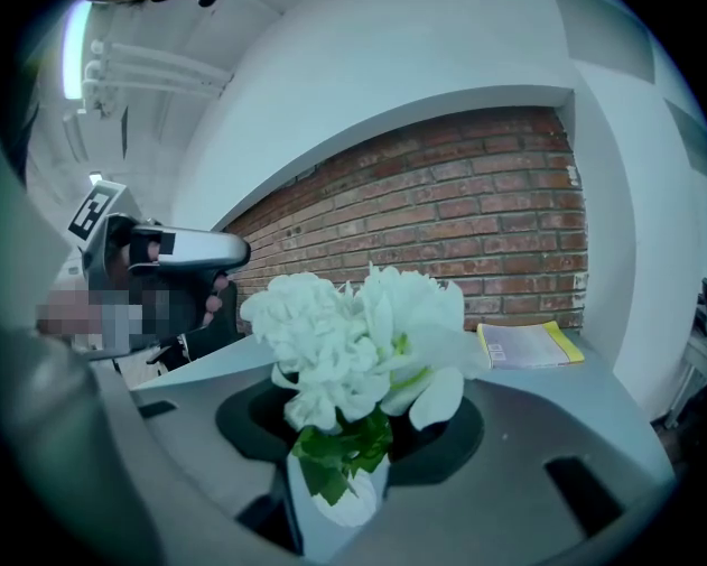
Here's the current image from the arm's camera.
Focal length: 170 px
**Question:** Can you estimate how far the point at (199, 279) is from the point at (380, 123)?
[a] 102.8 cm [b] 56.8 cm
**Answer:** b

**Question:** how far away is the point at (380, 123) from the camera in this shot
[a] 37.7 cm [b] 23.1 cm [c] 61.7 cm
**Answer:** a

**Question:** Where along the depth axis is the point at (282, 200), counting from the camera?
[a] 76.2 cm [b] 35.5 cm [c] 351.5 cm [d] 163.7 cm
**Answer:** a

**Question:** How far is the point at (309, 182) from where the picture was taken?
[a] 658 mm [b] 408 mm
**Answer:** a

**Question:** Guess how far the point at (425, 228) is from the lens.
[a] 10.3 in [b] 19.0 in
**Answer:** b

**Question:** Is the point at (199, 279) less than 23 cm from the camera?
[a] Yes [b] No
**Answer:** a

